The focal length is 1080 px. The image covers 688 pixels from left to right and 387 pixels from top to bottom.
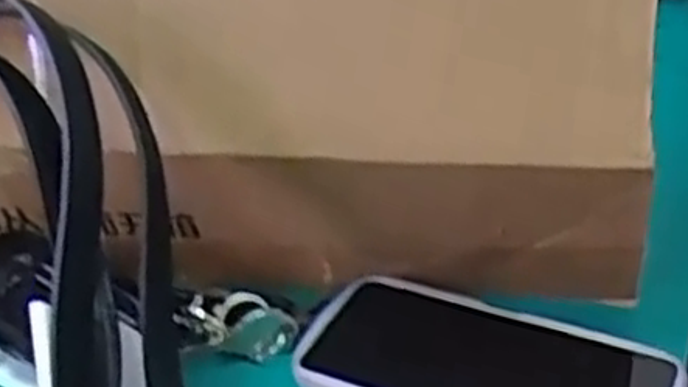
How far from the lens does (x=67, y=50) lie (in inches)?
18.40

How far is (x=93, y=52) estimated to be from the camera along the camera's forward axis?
0.478 meters

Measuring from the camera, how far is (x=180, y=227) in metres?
0.549

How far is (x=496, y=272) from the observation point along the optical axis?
531 mm

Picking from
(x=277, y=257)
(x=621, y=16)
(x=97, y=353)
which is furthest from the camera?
(x=621, y=16)

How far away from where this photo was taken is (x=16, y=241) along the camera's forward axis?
57.2 cm

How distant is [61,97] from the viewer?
1.497 ft

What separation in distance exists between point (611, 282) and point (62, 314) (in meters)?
0.259

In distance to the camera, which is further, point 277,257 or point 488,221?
point 277,257

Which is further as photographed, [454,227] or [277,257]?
[277,257]

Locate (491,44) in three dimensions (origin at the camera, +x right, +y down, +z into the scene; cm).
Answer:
(9.8, -9.9, 72.1)

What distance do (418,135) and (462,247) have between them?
0.301m

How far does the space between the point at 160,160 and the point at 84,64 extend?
2.05 inches

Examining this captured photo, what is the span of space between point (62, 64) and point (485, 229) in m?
0.200

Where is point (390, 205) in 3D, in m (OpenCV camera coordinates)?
(0.022, 0.006, 0.505)

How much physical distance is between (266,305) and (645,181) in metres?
0.193

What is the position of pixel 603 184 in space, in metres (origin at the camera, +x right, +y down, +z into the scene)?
(0.114, -0.004, 0.470)

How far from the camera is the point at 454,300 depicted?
0.544 metres

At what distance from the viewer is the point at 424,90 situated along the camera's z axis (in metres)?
0.778

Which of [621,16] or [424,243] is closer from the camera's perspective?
[424,243]

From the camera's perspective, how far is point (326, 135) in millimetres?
842

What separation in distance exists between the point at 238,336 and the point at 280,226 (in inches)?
2.26

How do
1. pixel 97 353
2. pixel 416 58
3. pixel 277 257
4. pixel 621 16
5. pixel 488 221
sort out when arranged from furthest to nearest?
pixel 416 58 > pixel 621 16 > pixel 277 257 > pixel 488 221 > pixel 97 353
